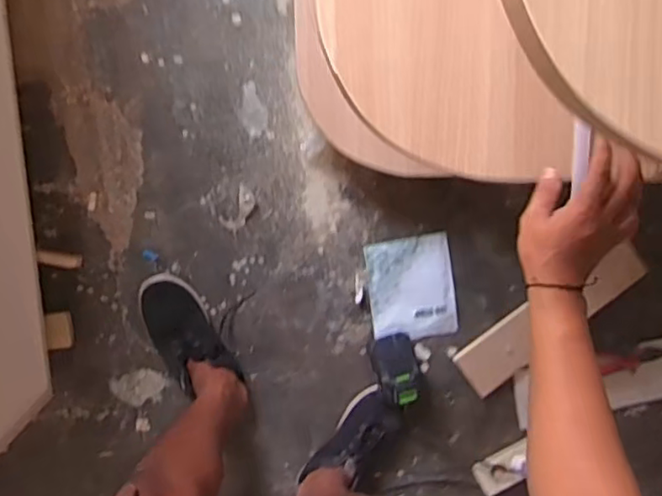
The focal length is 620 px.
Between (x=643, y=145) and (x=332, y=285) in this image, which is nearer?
(x=643, y=145)

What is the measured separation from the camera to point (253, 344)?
1.131m

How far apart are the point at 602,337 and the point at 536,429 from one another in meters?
0.823

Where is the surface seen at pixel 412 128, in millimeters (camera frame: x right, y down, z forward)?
(82, -120, 620)

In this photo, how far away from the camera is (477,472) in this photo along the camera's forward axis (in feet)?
3.939

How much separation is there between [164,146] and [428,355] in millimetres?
615

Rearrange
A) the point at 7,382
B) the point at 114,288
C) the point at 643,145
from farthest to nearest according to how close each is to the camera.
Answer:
the point at 114,288, the point at 7,382, the point at 643,145

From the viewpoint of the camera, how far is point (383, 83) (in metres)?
0.610

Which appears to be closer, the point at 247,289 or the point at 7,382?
the point at 7,382

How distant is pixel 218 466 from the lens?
0.833 metres

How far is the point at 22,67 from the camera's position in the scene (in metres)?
1.004

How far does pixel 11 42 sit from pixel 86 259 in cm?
36.6

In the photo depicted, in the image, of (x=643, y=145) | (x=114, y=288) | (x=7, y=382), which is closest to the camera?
(x=643, y=145)

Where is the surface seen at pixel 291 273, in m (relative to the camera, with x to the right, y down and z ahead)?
(-0.072, 0.047, 1.127)

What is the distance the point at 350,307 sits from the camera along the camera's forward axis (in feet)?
3.756

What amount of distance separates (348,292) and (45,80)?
625mm

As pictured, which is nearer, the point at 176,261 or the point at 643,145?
the point at 643,145

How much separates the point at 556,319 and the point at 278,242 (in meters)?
0.632

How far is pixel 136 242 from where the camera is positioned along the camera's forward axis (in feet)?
3.549

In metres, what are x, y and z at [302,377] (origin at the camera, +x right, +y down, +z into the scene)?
(-0.053, 0.240, 1.148)

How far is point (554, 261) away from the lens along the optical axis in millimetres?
574

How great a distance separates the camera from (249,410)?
1148 mm

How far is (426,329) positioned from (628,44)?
0.851 metres
